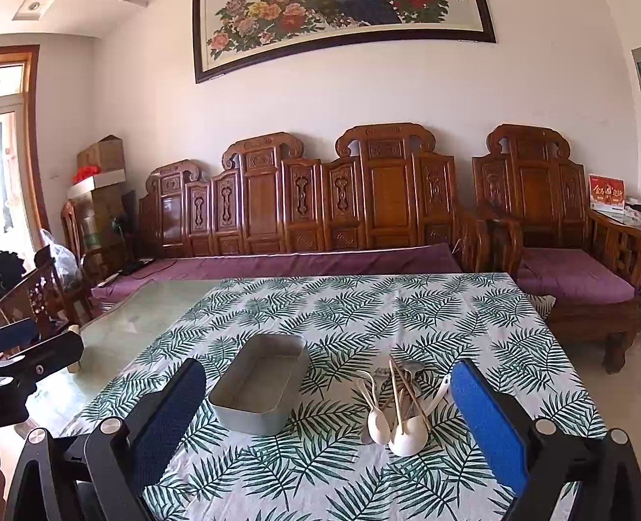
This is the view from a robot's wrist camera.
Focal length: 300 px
Along the camera's viewing axis, the spot at (413,347) is 0.57 m out.
Going straight from the spot at (413,347) to the spot at (229,124) covers 1.67 m.
Along the camera's viewing axis, the spot at (361,48) is 1.35 m out.
Comparing the spot at (203,103) with the spot at (544,202), the nearer to the camera is the spot at (544,202).
The spot at (263,135) lies at roughly 1.61 m from the camera.
The spot at (361,48) and the spot at (383,189) are 0.81 m apart.
In this image, the depth of the spot at (229,124) is roughly 1.67 m.
